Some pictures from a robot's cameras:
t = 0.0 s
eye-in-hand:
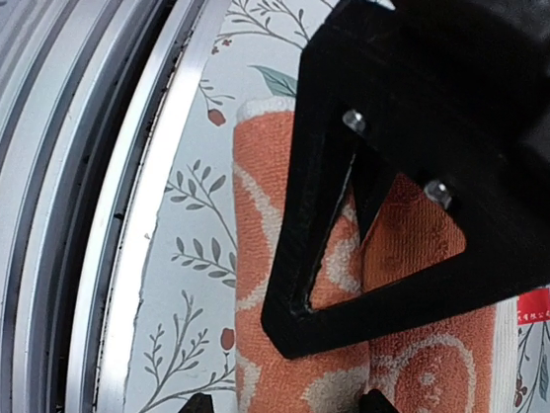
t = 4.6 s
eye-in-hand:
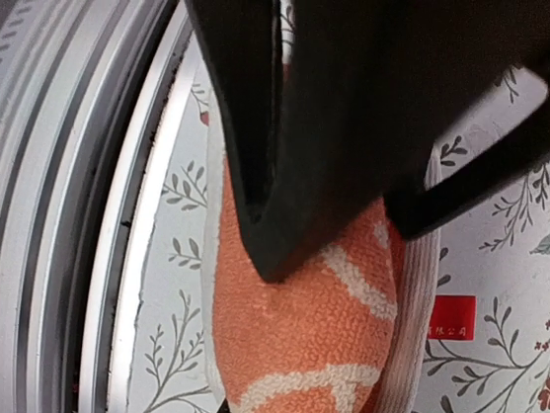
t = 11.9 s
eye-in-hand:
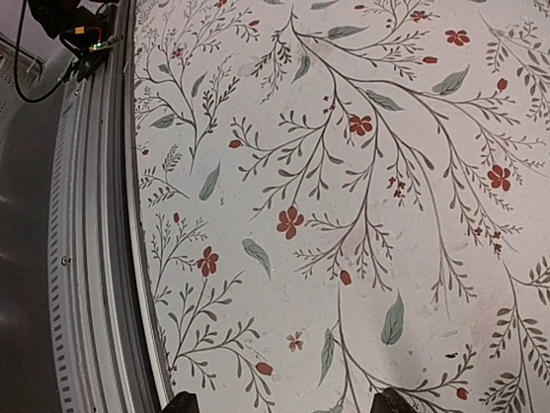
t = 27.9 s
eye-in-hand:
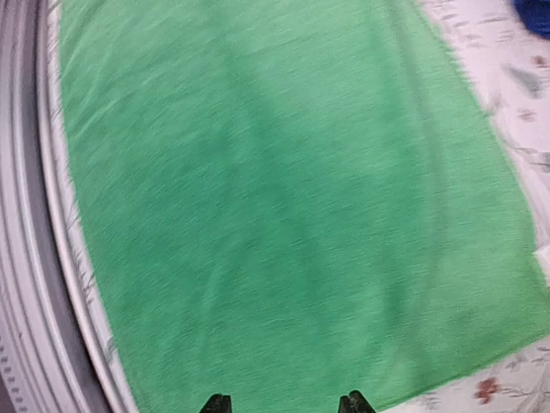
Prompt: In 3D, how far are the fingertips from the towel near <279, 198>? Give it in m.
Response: about 0.128 m

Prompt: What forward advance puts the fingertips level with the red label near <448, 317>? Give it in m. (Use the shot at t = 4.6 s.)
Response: about 0.028 m

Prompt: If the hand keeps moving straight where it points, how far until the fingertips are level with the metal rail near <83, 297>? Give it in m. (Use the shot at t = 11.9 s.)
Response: about 0.166 m

